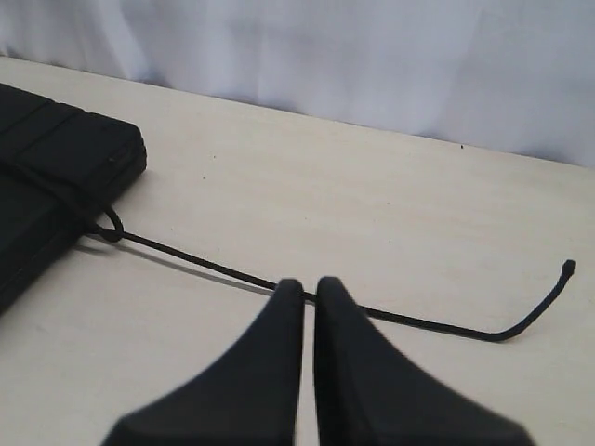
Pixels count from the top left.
- Please report the distance between the lens and the point at [542, 86]. [cm] Number only.
= 58.9
- Of the two, the point at [480, 194] and the point at [407, 312], which one is farther back?
= point at [480, 194]
- How far away from the viewer does the point at [577, 216] sit, in cm? Number only.
= 56.9
- What is the depth value of the point at [230, 25], in cm? Number only.
= 61.1
- How far is the point at [542, 191] from me, looking through this camera, in cm? Number only.
= 59.7
- How far from the camera would you say the point at [556, 59] is, in cm? Number only.
= 56.3
